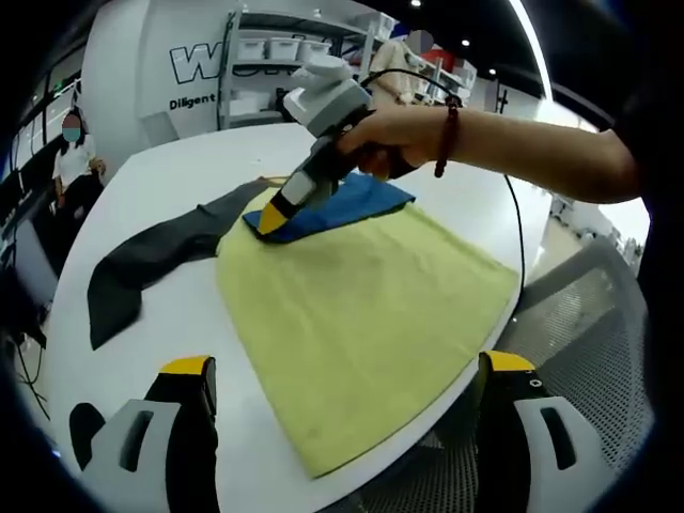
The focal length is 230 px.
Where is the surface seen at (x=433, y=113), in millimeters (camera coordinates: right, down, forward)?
(74, -123, 157)

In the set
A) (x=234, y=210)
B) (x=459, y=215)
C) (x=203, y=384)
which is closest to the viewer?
(x=203, y=384)

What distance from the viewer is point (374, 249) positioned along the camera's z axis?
29.1 centimetres

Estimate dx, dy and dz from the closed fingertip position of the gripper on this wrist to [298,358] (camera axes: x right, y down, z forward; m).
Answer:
(-0.037, 0.032, 0.045)

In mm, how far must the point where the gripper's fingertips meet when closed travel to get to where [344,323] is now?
79

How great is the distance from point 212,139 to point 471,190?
945mm

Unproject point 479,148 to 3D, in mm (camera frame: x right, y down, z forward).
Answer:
(116, -96, 159)

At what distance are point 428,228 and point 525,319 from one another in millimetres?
214

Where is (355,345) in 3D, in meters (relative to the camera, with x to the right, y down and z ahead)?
(0.007, 0.077, 0.186)

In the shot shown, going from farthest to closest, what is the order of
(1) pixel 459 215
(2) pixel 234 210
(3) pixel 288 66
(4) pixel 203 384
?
1. (3) pixel 288 66
2. (1) pixel 459 215
3. (2) pixel 234 210
4. (4) pixel 203 384

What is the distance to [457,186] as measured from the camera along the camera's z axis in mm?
585

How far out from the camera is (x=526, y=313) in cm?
24.2

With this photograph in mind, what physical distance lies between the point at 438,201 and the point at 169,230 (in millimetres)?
508

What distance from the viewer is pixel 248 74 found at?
68.18 inches

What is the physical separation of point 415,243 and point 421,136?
6.89 inches

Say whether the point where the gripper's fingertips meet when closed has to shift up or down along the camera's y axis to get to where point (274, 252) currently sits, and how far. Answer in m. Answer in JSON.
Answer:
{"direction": "up", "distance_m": 0.055}

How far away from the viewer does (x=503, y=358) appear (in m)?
0.083

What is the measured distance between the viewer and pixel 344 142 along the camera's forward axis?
18.4 cm

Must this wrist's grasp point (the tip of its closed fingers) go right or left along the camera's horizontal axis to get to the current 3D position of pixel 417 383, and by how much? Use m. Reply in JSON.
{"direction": "right", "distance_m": 0.061}

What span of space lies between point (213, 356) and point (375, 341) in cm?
14.3

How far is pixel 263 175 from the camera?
43.0 centimetres

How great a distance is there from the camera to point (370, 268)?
26.2 cm

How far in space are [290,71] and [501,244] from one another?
9.606 ft

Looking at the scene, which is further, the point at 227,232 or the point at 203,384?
the point at 227,232

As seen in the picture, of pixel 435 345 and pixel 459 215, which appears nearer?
pixel 435 345

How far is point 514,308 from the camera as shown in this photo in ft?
0.809

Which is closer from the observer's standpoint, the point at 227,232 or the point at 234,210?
the point at 227,232
